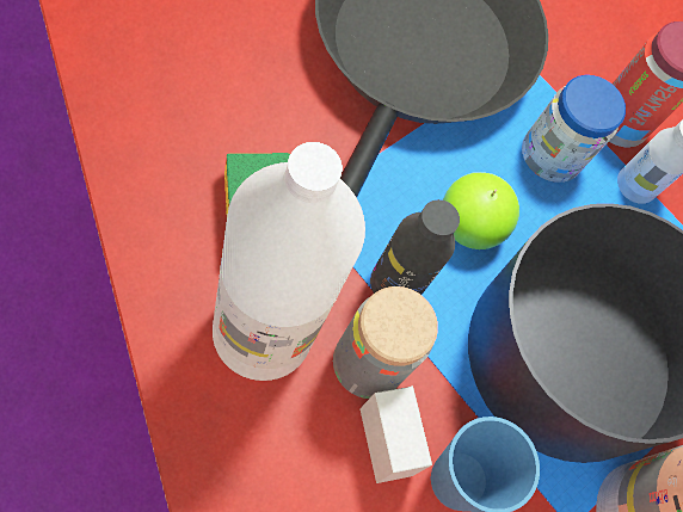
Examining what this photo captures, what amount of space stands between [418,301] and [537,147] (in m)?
0.255

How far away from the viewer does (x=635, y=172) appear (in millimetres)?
847

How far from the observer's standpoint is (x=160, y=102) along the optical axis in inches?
32.55

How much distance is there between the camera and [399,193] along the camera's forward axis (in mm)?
833

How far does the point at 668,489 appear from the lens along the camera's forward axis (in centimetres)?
64.3

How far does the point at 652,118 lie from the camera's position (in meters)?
0.841

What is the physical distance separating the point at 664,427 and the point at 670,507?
12.5 centimetres

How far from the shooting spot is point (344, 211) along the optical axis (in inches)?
20.34

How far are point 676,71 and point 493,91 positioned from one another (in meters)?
0.184

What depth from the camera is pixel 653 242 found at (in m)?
0.765

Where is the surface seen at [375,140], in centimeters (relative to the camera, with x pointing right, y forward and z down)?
(3.1, 78.9, -10.5)

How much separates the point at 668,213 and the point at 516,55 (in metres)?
0.223

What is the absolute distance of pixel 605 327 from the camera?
0.814 metres

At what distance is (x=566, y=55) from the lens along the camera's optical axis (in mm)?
934

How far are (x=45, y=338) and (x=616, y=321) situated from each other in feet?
3.626

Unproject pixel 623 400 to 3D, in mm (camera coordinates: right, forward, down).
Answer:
(255, 789, 130)

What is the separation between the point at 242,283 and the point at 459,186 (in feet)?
0.965

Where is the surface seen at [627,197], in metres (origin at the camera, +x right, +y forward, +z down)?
(0.287, 0.875, -0.059)
